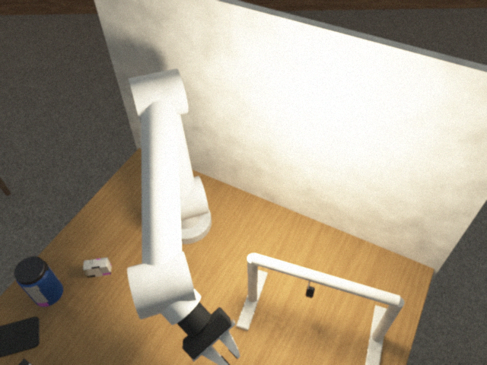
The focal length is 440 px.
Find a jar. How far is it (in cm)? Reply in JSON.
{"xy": [38, 281], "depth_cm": 103.4}
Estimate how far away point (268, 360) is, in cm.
102.8
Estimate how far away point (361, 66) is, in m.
0.850
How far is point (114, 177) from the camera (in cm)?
138.6
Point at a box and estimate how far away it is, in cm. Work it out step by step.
Position in the image: (97, 267)
Endpoints: (83, 269), (110, 265)
Span in pixels = sqrt((110 - 83)**2 + (269 - 265)**2) = 27 px
Real span ~ 6.7 cm
Distance from the camera = focal length * real span / span in pixels = 440 * 6.7 / 27 = 109.2 cm
